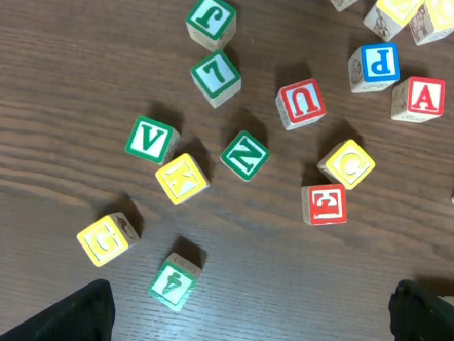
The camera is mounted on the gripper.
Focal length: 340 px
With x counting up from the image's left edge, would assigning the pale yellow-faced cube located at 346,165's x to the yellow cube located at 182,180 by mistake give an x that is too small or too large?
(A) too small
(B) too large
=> B
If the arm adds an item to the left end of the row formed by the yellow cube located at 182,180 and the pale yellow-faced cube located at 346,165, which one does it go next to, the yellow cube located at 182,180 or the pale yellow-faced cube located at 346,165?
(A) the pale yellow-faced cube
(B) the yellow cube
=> B
